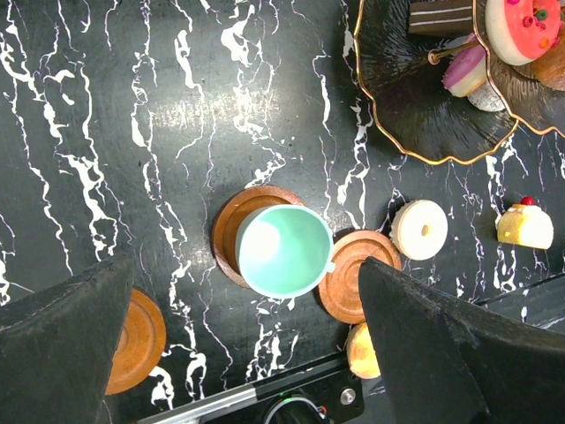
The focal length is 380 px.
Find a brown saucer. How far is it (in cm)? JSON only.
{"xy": [365, 243], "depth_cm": 43.4}
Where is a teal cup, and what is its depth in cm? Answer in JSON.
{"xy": [283, 234], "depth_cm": 39.5}
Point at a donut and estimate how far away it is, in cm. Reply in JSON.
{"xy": [523, 21], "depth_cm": 27.7}
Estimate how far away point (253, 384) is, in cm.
42.2
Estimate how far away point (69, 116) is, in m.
0.335
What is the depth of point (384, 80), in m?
0.406
